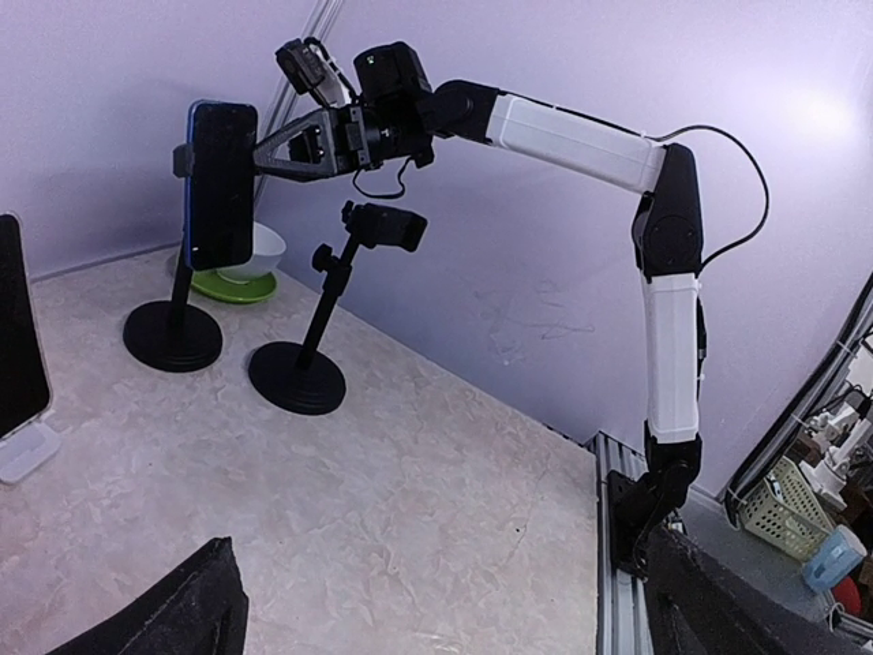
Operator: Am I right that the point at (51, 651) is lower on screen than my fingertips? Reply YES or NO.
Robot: YES.
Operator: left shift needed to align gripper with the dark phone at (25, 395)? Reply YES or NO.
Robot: YES.
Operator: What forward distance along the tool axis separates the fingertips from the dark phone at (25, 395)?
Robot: ~14.5 centimeters.
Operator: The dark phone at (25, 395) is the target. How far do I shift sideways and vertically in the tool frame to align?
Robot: Left 29.4 centimeters and down 6.7 centimeters.
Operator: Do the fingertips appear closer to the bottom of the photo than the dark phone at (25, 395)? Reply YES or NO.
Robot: YES.
